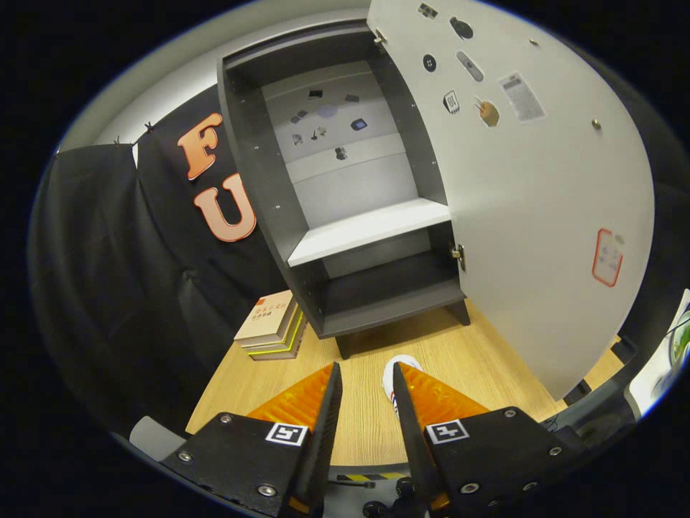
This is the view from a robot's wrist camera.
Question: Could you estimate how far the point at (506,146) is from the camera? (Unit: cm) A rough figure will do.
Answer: The camera is 17cm from the point at (506,146).

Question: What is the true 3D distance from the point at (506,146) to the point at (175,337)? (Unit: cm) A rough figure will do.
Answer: 116cm or so.

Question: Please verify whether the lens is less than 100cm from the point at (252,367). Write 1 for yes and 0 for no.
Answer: 1

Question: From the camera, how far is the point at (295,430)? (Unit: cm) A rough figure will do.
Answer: Around 6cm.

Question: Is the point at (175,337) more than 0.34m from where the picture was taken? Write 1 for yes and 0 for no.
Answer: 1

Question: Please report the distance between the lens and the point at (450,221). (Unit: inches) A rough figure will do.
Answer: Roughly 16in.

